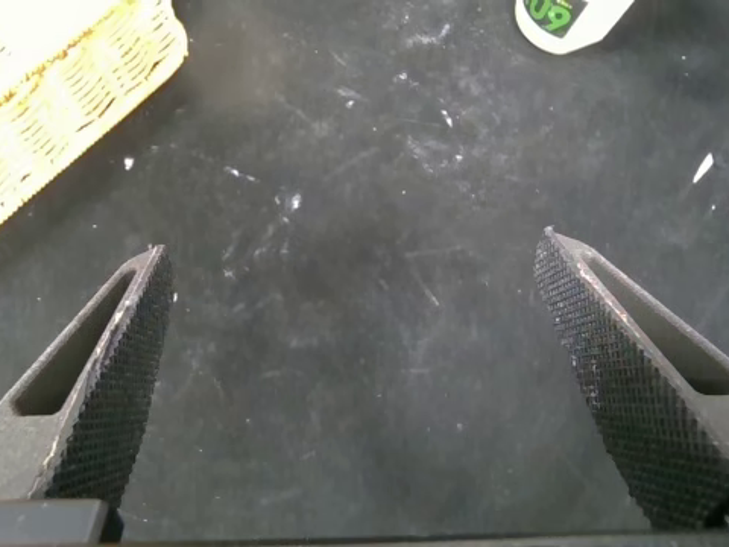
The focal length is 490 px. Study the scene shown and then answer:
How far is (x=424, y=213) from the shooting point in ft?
0.872

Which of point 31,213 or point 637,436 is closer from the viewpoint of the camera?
point 637,436

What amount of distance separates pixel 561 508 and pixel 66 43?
0.990 ft

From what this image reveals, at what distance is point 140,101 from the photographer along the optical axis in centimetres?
25.9

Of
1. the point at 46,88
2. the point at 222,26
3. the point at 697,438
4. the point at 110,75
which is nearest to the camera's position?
the point at 697,438

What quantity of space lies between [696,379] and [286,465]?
0.176 metres

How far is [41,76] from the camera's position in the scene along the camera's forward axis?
7.78 inches

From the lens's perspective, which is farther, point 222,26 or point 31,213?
point 222,26

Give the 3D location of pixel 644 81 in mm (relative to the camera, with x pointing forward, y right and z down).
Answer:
(312, 168, -116)

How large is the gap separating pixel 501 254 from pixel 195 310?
16.0cm

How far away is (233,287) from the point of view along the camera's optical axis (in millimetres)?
238

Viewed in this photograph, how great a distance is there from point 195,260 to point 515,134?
0.628ft

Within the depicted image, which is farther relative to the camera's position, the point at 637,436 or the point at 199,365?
the point at 199,365

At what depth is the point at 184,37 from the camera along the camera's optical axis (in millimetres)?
264

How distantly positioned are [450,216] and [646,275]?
108 millimetres

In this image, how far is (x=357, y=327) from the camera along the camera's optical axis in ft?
0.796

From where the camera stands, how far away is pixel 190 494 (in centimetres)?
20.9

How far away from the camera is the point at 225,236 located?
24.5 centimetres

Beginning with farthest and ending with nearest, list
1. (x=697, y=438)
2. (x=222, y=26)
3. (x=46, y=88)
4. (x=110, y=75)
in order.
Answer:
(x=222, y=26) → (x=110, y=75) → (x=46, y=88) → (x=697, y=438)

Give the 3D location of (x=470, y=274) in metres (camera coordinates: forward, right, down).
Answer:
(0.260, 0.054, 0.000)

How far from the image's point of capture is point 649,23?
0.326 m

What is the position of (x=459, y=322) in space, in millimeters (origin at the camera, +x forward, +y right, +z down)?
(251, 47, 25)

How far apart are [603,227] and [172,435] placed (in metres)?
0.246
